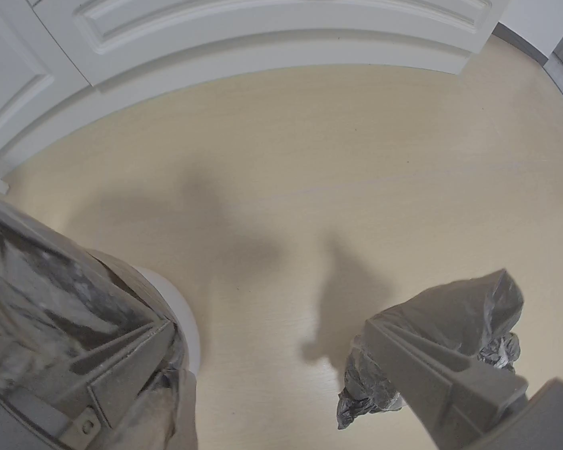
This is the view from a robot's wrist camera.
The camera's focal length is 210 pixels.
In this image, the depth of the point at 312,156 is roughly 28 cm.
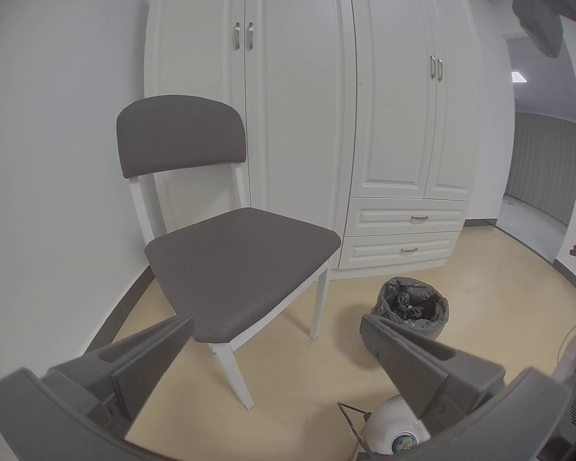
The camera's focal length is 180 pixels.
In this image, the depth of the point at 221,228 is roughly 48 cm.
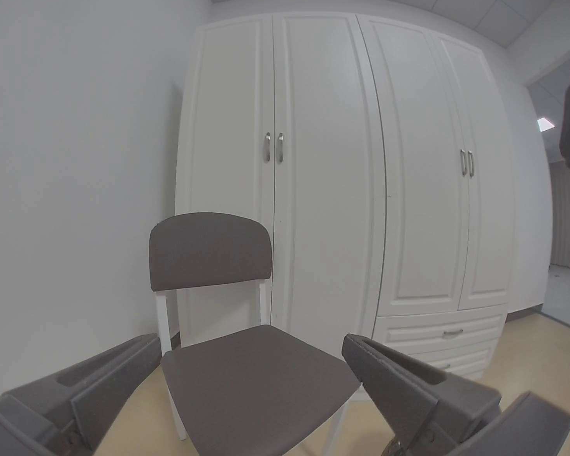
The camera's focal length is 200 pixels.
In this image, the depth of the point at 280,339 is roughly 55 cm.
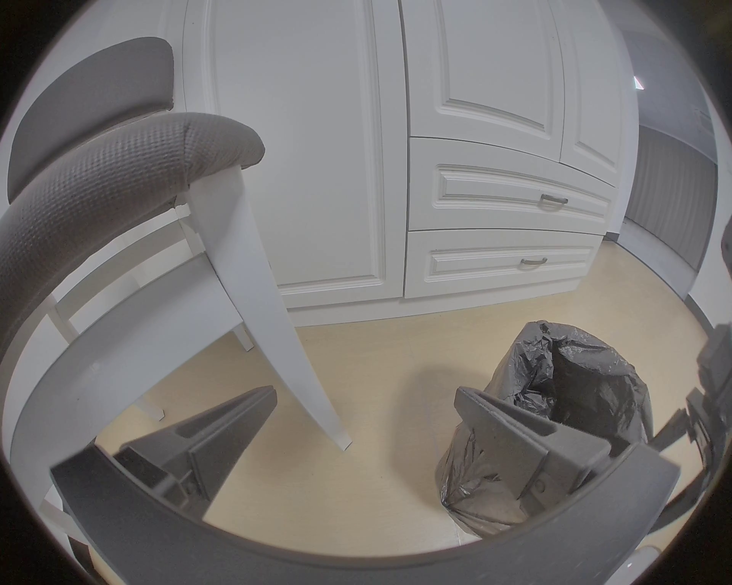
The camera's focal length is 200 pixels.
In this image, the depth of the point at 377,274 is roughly 46 cm.
